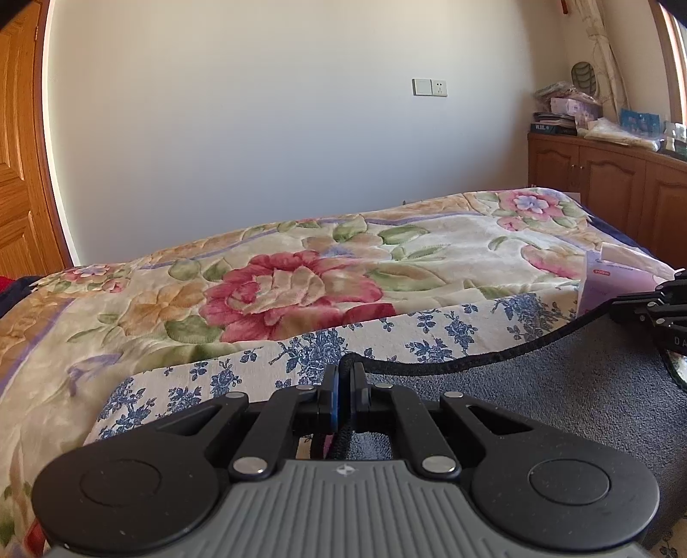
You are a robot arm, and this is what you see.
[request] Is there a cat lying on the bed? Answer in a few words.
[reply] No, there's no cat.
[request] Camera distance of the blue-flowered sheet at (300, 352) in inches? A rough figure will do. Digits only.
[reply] 11
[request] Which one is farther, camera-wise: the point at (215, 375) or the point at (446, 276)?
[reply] point at (446, 276)
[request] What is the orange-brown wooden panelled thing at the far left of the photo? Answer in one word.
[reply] Door
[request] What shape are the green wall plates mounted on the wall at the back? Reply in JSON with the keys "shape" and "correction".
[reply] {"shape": "square", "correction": "The wall plates are white or light grey, not green."}
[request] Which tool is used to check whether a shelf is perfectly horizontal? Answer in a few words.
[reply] A spirit level
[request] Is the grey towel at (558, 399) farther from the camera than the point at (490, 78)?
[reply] no
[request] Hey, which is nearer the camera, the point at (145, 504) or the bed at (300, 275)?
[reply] point at (145, 504)
